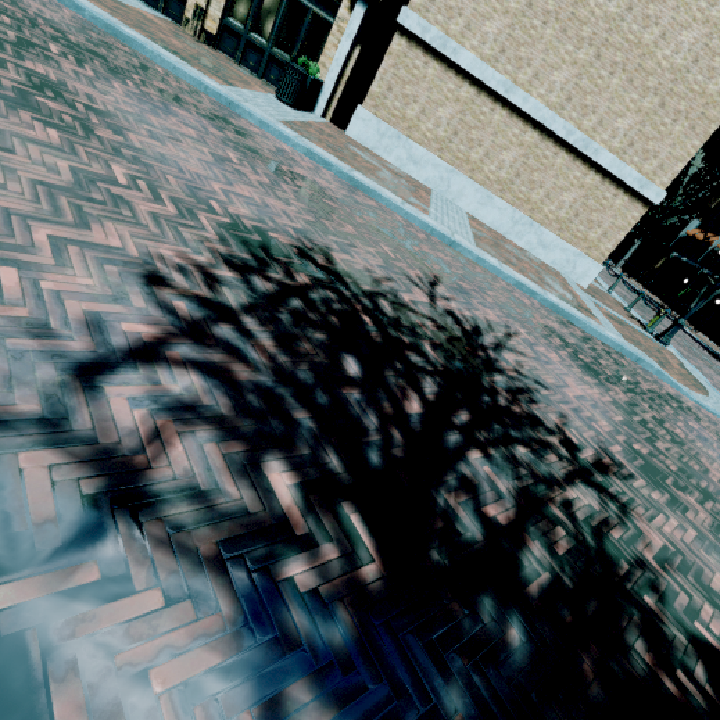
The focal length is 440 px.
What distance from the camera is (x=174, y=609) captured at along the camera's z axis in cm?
158

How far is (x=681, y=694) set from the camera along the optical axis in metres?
2.40

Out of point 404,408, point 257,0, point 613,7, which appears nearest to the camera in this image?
point 404,408

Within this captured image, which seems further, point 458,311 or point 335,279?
point 458,311

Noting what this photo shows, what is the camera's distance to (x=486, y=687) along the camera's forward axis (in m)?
1.89

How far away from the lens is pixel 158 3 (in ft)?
44.3

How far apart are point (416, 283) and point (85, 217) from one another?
3861 millimetres

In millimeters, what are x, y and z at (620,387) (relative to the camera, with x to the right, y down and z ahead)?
(4415, 475, 7233)

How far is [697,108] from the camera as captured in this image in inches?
483

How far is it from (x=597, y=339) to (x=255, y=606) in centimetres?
974

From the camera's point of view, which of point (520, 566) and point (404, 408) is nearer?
point (520, 566)

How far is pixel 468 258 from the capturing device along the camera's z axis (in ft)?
30.1

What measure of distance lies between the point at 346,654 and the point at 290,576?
376 mm

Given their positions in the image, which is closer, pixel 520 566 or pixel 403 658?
pixel 403 658

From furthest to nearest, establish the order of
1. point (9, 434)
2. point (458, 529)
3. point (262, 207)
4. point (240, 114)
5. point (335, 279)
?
point (240, 114) → point (262, 207) → point (335, 279) → point (458, 529) → point (9, 434)

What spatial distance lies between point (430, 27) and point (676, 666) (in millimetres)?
14784

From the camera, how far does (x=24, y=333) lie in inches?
88.5

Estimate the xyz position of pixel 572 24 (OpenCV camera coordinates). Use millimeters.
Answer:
(5734, -8991, 11948)

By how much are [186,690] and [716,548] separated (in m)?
5.02

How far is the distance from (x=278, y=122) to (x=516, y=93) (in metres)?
7.56

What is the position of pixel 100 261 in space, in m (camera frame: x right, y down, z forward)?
(-1.67, -0.63, 3.00)

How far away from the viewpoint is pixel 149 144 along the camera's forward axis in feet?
16.7

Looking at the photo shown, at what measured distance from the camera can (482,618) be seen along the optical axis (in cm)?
218
